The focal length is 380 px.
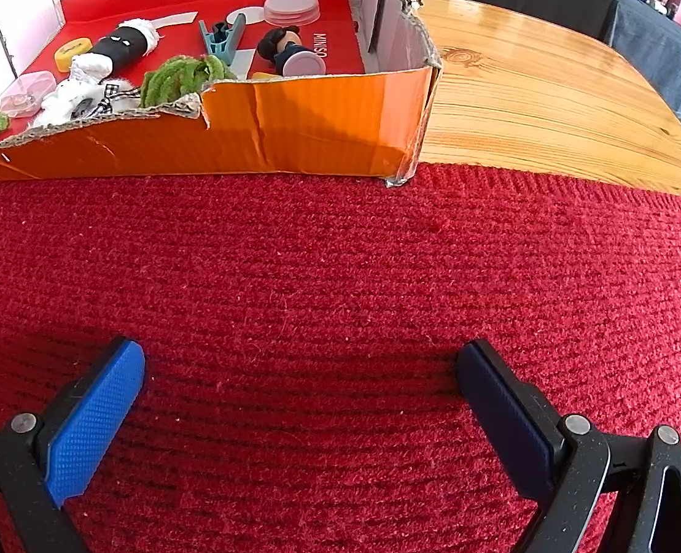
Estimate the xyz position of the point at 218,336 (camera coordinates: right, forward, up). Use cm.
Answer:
(-3.7, 11.3, -1.9)

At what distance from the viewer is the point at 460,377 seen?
0.362ft

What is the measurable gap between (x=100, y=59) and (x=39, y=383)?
0.568 feet

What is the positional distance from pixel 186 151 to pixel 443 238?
0.325 feet

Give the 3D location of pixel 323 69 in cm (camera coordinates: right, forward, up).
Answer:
(-0.6, 16.1, 9.8)

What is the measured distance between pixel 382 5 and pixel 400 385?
0.20 m

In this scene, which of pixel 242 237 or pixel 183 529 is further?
pixel 242 237

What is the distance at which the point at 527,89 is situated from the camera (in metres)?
0.21

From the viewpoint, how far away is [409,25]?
133mm

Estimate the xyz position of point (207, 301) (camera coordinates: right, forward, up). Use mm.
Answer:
(-43, 118, -9)

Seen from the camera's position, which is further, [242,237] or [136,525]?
[242,237]

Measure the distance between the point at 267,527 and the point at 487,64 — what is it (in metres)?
0.29

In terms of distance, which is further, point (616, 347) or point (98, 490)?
point (616, 347)

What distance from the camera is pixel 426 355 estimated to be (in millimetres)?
116

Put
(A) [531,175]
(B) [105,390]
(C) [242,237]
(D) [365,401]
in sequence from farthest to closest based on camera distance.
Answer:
1. (A) [531,175]
2. (C) [242,237]
3. (D) [365,401]
4. (B) [105,390]

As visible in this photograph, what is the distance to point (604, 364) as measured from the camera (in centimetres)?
11.8

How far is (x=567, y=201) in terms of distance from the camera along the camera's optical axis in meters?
0.16

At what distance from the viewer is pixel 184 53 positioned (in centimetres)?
19.2

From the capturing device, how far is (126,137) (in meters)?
0.10

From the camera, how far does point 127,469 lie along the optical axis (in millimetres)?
88

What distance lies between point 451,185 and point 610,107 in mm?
213

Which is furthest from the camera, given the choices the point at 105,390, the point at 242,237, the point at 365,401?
the point at 242,237

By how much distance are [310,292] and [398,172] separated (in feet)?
0.20
